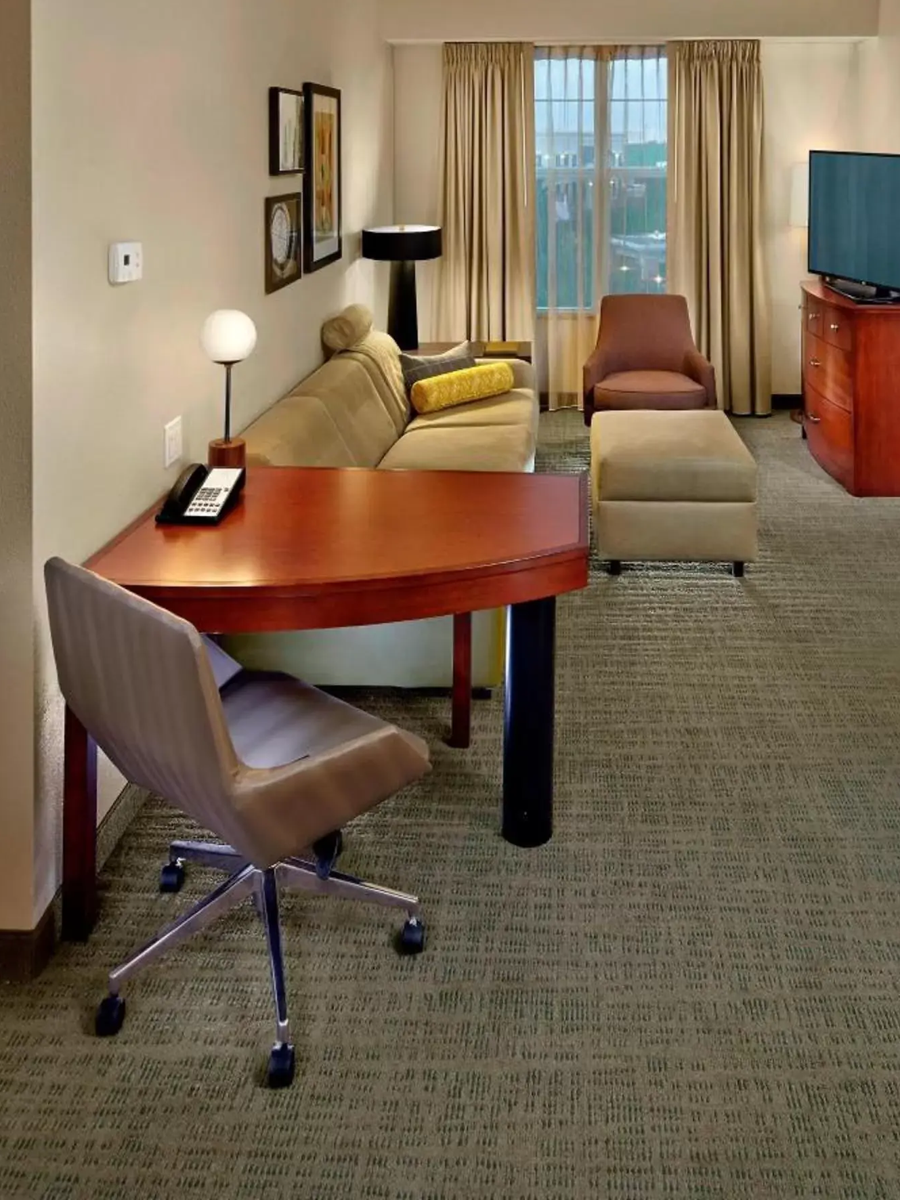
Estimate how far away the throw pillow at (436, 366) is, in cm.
693.8
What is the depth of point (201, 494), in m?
3.19
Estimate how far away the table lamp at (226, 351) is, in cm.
343.4
